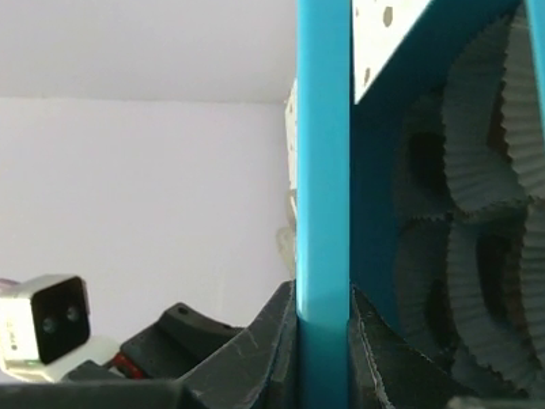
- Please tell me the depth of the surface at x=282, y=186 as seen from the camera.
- 91.4 centimeters
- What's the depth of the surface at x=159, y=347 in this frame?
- 32.6 centimeters
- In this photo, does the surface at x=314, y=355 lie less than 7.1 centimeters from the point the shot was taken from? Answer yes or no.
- no
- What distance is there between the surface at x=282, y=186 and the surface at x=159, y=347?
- 60.6 centimeters
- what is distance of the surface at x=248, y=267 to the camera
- 87.3 centimeters
